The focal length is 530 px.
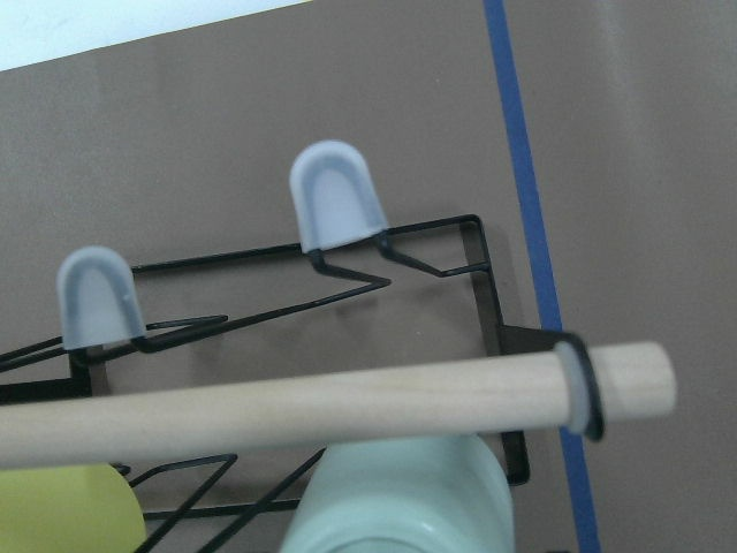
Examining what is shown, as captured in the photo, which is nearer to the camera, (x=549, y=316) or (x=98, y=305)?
(x=98, y=305)

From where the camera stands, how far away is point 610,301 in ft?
0.885

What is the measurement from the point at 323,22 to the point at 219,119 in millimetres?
80

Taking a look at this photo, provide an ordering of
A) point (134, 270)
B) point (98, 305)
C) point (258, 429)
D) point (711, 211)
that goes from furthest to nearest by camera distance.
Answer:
1. point (134, 270)
2. point (711, 211)
3. point (98, 305)
4. point (258, 429)

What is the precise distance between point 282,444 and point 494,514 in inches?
3.11

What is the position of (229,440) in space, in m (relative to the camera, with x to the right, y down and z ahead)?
(-0.028, 0.033, 0.108)

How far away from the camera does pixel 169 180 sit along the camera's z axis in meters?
0.307

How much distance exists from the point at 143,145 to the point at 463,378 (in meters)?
0.273

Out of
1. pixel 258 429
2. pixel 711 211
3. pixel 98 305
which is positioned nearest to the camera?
pixel 258 429

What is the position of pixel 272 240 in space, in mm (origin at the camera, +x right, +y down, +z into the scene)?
(-53, -21, 296)

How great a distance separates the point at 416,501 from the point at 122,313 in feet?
0.288

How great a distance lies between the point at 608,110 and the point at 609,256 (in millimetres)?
76

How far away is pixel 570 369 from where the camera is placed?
10.1 cm

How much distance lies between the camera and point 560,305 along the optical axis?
0.896 feet

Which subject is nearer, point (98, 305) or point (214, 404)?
point (214, 404)

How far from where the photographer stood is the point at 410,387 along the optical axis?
10.4 cm

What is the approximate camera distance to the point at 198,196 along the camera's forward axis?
304 millimetres

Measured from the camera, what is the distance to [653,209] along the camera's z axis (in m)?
0.270

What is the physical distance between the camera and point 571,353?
0.337ft

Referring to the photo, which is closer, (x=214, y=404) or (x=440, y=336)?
(x=214, y=404)

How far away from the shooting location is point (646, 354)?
101 millimetres

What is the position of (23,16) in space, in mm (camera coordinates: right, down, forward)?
(-259, -197, 398)

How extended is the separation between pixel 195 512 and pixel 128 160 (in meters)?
0.201
